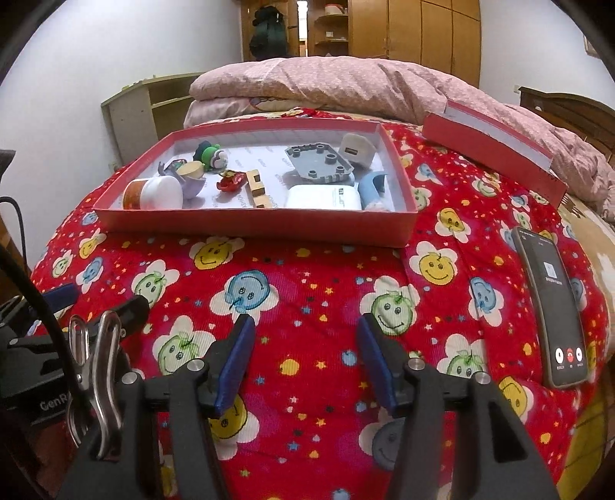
Operator: I need to know which is nearer the camera, pixel <401, 208> or pixel <358, 323>. Answer in a sentence.
Robot: Pixel <358, 323> is closest.
Operator: Given pixel <338, 220> and pixel <180, 203>, return the one farther from the camera. Tell me briefly.
Robot: Pixel <180, 203>, I'd say.
Operator: i need the depth for pixel <156, 259>
Report lengths in cm. Tell me briefly.
Robot: Somewhere near 15.4 cm.
Operator: From the camera, how far is pixel <147, 349>? Report lengths in cm. Tell me briefly.
Robot: Around 11.0 cm.
Operator: What's the straight distance from pixel <358, 323> over to pixel <321, 214>? Report lengths in cm. Tell me briefly.
Robot: Just about 6.5 cm.
Operator: What distance is pixel <321, 214> from the camera at? Report lengths in cm. Tell me briefly.
Robot: 13.6 cm from the camera.
